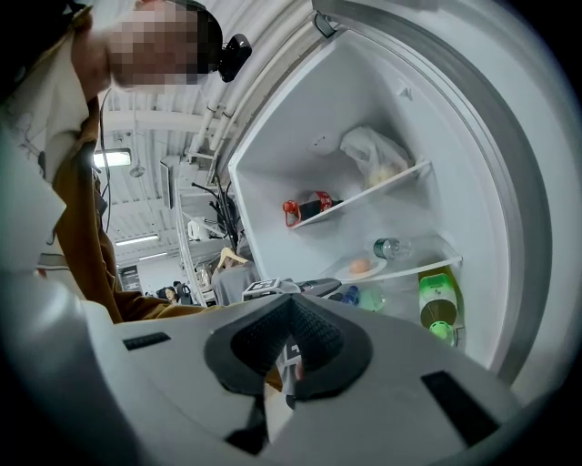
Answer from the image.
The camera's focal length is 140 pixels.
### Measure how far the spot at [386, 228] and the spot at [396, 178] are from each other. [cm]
31.8 centimetres

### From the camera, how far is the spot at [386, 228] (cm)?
48.9 centimetres

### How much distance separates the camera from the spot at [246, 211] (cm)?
37.1 centimetres

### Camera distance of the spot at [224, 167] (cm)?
166.3 centimetres

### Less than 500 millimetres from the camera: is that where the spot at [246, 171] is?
Yes

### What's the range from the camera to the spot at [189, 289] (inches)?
57.2 inches

